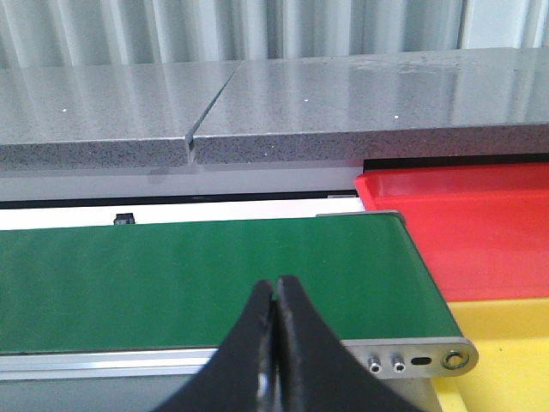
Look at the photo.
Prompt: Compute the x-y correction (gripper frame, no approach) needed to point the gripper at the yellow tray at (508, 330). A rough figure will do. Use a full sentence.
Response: The alignment correction needed for the yellow tray at (508, 330) in the gripper's frame is 180 mm to the right and 144 mm down.

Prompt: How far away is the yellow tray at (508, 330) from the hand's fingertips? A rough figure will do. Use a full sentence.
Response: The gap between the jaw tips and the yellow tray is about 291 mm.

